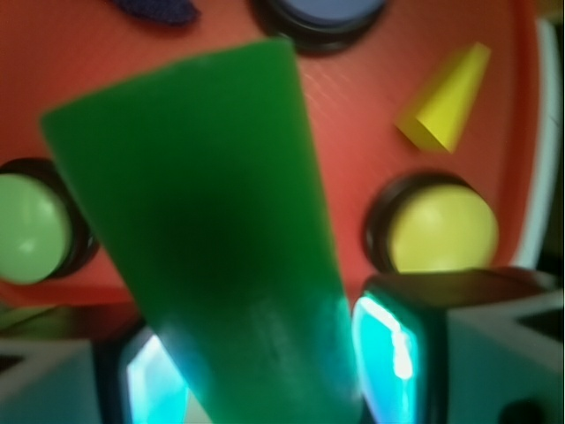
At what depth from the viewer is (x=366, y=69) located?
173mm

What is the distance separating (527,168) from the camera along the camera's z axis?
0.620ft

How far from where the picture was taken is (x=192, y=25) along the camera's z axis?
0.533ft

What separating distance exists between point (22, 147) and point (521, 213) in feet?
1.137

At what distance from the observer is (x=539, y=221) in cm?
20.9

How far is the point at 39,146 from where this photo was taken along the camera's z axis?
0.177m

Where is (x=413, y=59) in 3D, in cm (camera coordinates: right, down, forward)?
(9.0, -9.7, 17.2)

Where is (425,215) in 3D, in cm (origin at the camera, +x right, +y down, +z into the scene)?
(9.2, -0.1, 16.8)

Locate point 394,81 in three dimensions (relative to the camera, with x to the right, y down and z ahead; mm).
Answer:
(78, -83, 176)

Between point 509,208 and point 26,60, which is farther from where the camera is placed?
point 509,208

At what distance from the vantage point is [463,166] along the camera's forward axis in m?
0.193

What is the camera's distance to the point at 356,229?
20.1cm

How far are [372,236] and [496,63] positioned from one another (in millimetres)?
141

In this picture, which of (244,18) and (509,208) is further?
(509,208)

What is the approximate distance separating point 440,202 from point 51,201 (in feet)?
0.749

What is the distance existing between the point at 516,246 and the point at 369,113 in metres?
0.151

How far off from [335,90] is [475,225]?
0.118 m

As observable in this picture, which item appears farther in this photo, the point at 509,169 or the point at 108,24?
the point at 509,169

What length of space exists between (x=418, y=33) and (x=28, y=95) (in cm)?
24.5

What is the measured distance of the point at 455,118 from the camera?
0.155 m

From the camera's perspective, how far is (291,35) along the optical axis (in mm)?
159
